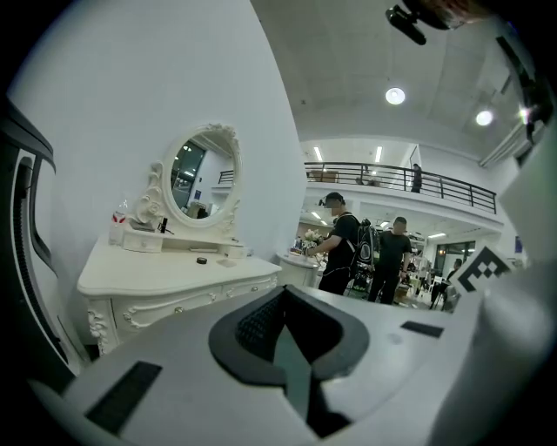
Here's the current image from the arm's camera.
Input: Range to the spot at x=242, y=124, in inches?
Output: 33 in
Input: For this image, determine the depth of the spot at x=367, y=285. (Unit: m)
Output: 2.67 m
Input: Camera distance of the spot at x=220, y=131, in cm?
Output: 71 cm
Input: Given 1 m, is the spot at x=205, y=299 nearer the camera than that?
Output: Yes
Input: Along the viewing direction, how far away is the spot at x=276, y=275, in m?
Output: 0.87 m
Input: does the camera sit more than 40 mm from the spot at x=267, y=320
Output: Yes
